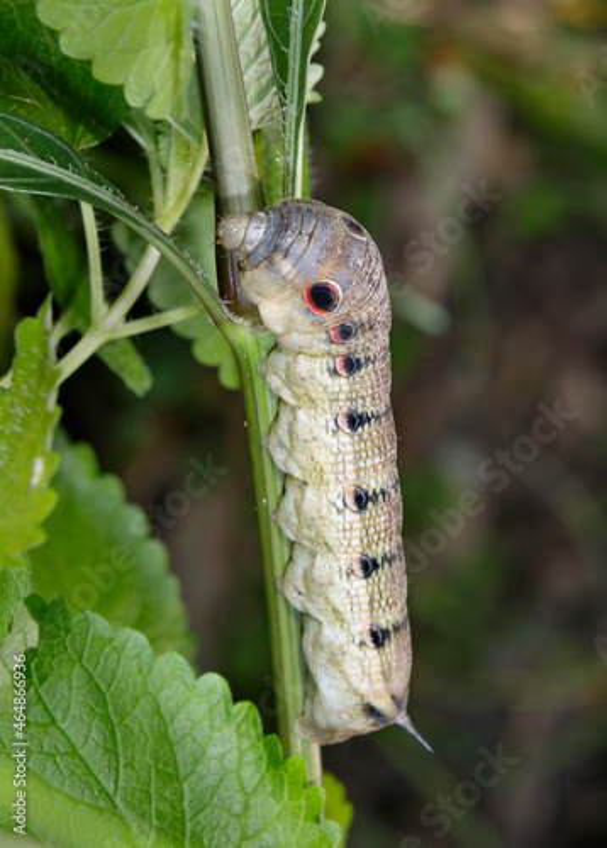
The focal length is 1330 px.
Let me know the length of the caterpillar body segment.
2.8 inches.
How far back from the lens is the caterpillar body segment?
6.9 inches.
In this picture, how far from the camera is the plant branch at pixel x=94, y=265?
6.3 inches.
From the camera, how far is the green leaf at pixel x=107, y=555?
7.6 inches.
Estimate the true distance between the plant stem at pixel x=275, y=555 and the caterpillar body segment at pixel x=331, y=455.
0.7 inches.
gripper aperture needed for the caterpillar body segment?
0.6 inches.
